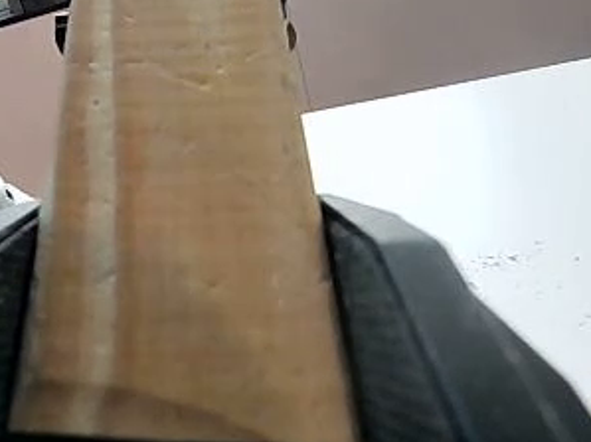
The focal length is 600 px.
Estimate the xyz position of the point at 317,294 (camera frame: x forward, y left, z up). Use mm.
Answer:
(82, -3, -10)

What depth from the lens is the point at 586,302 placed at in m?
0.491

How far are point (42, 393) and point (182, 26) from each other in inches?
2.51

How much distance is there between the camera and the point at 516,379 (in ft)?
0.207

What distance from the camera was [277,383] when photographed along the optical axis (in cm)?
7.6

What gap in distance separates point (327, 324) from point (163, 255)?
0.93 inches

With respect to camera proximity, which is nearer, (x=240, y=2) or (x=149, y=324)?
(x=149, y=324)

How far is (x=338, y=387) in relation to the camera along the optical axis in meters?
0.077

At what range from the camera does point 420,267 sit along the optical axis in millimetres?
72

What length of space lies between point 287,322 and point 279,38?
5.0cm

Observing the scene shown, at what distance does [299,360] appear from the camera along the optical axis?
3.05 inches

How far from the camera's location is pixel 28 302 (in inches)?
3.01

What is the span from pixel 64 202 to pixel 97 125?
0.047ft

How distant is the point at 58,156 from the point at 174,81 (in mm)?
23

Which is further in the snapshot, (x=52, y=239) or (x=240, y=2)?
(x=240, y=2)

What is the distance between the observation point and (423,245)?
7.5 centimetres

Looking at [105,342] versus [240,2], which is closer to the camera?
[105,342]

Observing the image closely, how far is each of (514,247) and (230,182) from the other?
0.513 meters

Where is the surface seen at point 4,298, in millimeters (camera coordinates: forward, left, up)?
(70, 35, -10)

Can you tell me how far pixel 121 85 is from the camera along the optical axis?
0.308ft

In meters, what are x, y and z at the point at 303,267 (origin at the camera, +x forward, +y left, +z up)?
(0.083, -0.001, -0.006)
